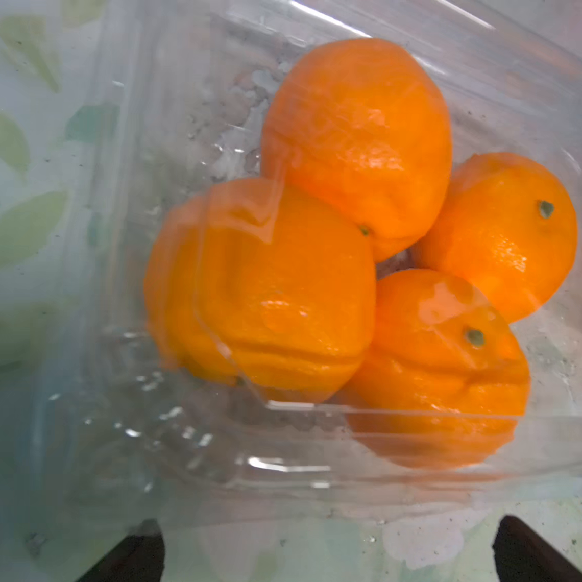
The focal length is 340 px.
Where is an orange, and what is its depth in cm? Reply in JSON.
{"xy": [356, 128], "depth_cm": 11.5}
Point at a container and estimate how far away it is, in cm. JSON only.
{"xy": [195, 135], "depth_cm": 15.6}
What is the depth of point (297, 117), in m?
0.120
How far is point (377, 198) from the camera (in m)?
0.119
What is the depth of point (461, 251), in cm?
14.3
